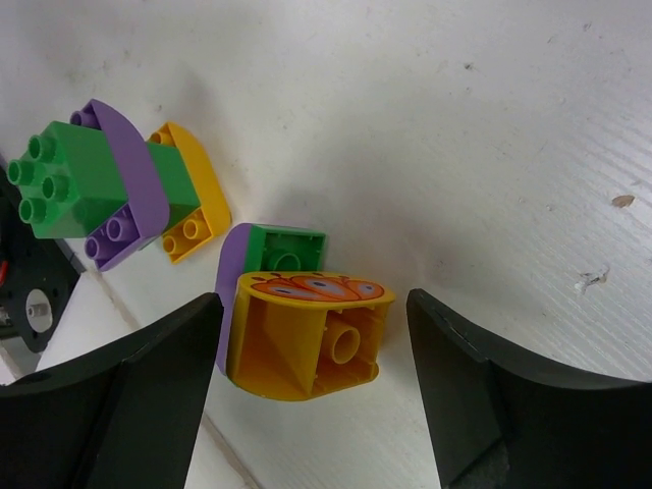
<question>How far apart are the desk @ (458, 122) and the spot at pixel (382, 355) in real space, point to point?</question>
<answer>about 9.7 cm</answer>
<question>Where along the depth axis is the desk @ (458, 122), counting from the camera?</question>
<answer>about 15.0 cm</answer>
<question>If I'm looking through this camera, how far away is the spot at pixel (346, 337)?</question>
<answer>about 13.8 cm</answer>
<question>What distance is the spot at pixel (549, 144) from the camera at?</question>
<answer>about 13.7 cm</answer>
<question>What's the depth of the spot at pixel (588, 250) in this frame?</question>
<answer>about 13.3 cm</answer>
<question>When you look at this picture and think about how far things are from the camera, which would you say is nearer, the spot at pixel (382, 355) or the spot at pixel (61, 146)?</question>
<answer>the spot at pixel (61, 146)</answer>
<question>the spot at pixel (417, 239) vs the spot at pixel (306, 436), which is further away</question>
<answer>the spot at pixel (306, 436)</answer>
